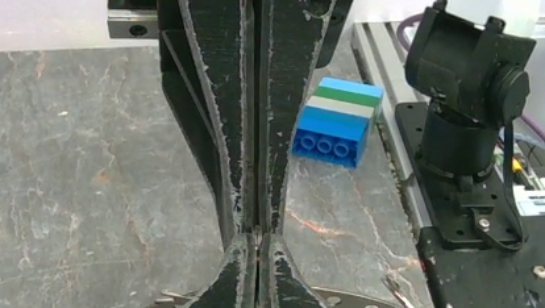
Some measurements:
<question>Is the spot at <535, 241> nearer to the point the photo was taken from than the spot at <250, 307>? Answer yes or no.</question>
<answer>no</answer>
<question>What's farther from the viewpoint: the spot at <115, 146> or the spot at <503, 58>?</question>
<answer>the spot at <115, 146></answer>
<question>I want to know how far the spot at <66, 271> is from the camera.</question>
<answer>42.9 cm</answer>
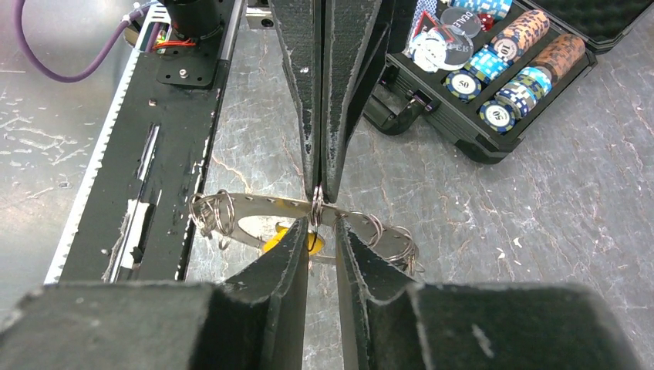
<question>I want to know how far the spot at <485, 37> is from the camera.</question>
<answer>40.2 cm</answer>
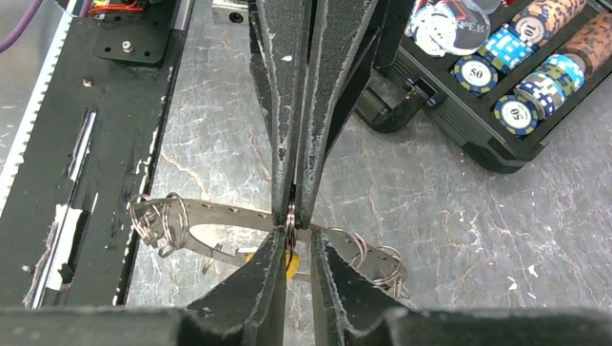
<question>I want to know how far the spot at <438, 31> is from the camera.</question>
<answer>38.7 cm</answer>
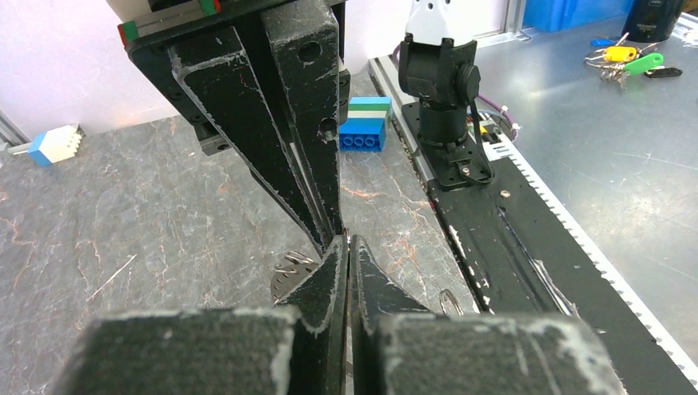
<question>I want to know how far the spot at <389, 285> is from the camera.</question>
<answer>9.3 cm</answer>
